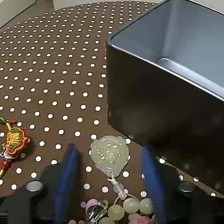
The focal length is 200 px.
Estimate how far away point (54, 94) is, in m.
0.16
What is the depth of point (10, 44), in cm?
20.7
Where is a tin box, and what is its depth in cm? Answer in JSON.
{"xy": [205, 135], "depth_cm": 8.4}
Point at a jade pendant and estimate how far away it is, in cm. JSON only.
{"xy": [112, 156], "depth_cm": 12.2}
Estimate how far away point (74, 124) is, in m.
0.14
